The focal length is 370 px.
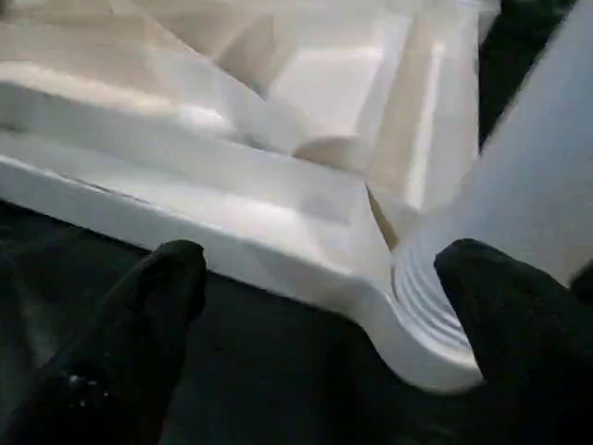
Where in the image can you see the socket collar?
(428, 311)

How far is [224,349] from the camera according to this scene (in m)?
0.180
